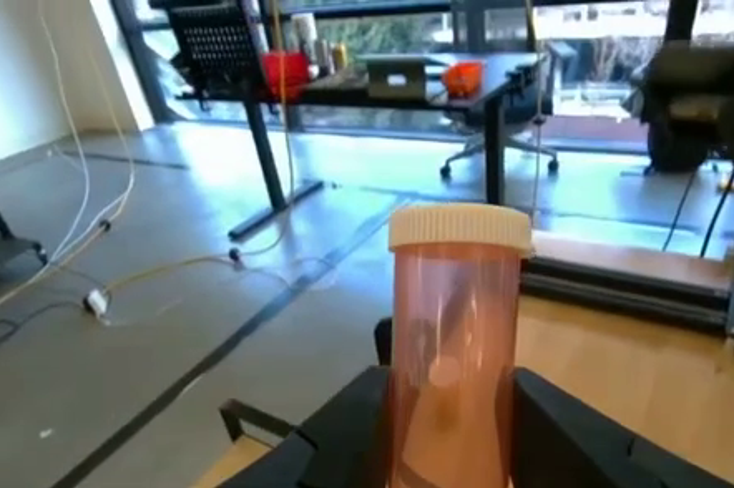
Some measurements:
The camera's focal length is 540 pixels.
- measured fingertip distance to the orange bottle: 3.3 centimetres
